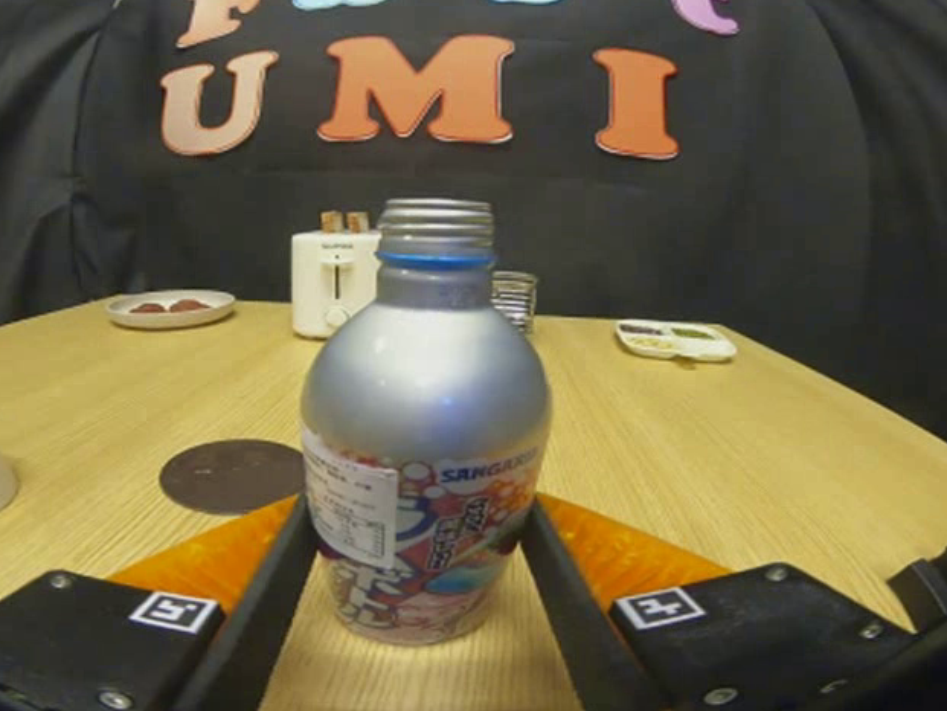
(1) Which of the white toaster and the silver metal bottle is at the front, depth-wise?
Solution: silver metal bottle
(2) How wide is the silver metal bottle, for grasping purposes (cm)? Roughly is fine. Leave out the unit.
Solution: 6
